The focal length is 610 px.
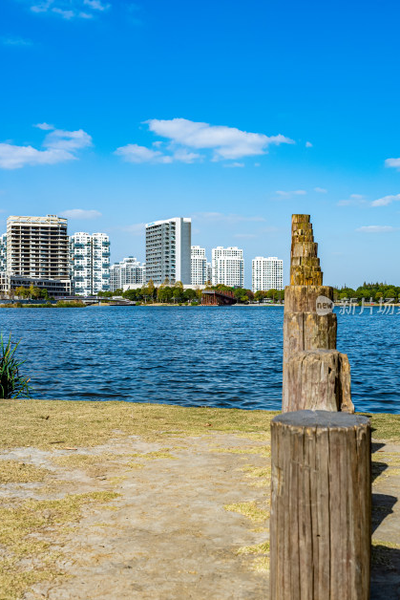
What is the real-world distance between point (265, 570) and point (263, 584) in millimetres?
211

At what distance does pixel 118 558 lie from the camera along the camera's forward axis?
480 cm

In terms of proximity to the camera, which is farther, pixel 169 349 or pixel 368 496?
pixel 169 349

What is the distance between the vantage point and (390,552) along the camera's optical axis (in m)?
4.85

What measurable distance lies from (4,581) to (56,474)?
2974 mm

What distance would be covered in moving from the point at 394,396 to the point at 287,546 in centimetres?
1890

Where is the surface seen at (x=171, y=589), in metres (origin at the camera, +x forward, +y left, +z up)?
(4.24, 0.20, -2.04)

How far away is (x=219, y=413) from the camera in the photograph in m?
12.8

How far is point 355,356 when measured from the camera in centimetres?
3828

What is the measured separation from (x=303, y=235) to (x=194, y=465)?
11.6 ft

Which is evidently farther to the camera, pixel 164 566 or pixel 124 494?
pixel 124 494

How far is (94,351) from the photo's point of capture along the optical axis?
4181 centimetres

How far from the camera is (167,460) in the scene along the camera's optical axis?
8.10 metres

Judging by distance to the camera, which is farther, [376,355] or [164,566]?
[376,355]

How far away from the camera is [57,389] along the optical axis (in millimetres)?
22640

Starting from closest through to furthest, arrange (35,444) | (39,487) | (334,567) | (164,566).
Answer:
1. (334,567)
2. (164,566)
3. (39,487)
4. (35,444)

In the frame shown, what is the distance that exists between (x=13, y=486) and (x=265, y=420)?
5.73m

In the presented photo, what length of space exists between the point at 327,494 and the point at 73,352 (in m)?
38.5

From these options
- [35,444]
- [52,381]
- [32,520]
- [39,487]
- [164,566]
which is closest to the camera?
[164,566]

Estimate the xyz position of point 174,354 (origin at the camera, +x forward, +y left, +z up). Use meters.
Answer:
(38.76, 1.65, -3.53)

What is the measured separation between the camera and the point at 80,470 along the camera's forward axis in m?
7.54

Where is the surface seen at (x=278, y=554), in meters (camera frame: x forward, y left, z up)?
(3.36, -0.44, -1.42)

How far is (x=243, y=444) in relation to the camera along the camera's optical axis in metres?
9.09
